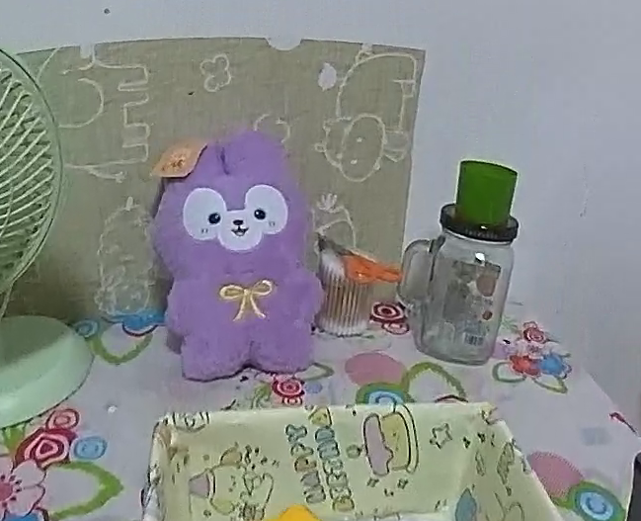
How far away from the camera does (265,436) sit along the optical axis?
31.8cm

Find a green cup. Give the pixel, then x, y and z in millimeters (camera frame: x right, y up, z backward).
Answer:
(487, 193), at (144, 64, -519)

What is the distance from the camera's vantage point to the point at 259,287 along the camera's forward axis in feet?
1.674

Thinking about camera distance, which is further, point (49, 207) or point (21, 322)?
point (21, 322)

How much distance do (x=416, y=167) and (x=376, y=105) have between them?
81 millimetres

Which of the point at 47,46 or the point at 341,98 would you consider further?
the point at 341,98

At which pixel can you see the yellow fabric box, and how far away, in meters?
(521, 494), 0.283 meters

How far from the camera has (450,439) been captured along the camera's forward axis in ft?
1.114

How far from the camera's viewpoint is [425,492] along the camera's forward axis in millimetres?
347

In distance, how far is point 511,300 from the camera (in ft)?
2.381

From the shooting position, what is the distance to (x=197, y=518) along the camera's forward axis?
32.9 centimetres

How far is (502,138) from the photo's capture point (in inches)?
25.39

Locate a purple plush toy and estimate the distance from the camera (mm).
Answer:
(235,264), 508 mm

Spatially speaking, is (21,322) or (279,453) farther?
(21,322)

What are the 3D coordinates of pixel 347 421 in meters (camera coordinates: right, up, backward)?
(0.015, -0.088, -0.325)

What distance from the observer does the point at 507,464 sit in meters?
0.305

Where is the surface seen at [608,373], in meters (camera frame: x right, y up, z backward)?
(0.422, -0.142, -0.808)

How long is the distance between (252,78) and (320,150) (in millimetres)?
101

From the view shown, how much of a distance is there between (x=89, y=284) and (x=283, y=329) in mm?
230

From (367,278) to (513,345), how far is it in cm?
18.5

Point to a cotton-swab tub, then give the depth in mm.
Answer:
(345, 297), 586 mm
